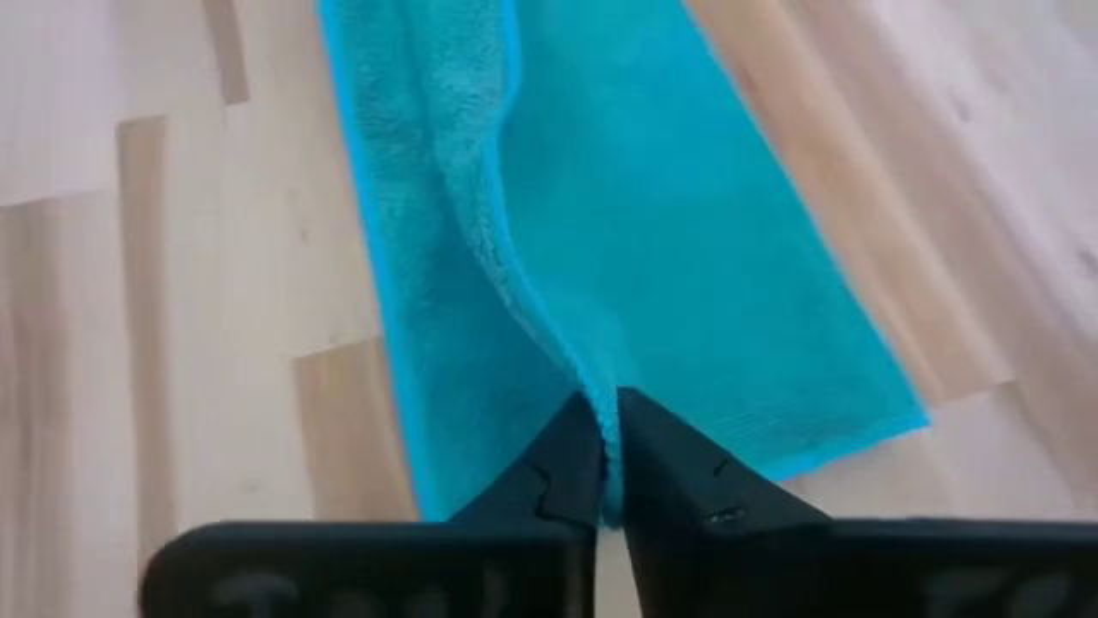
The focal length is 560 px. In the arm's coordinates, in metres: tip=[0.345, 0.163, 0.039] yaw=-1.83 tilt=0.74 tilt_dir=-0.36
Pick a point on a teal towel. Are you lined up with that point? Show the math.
Teal towel: pixel (601, 258)
Going straight down, the gripper lands at: (569, 446)
Error right in the image ≈ 0.011 m
Error up in the image ≈ 0.062 m
Image right, in the arm's axes = (cos(yaw), sin(yaw)) = (cos(-1.83), sin(-1.83)) = (-0.256, -0.967)
Image up, in the arm's axes = (-sin(yaw), cos(yaw)) = (0.967, -0.256)
Move = error right × image right + error up × image up = 0.011 × (-0.256, -0.967) + 0.062 × (0.967, -0.256) = (0.057, -0.027) m
Target = tip + move = (0.345, 0.163) + (0.057, -0.027) = (0.402, 0.136) m
Distance to move = √(0.057² + (-0.027)²) = 0.063 m
Lined up (within 0.02 m)? 0.063 ≥ 0.02, so no
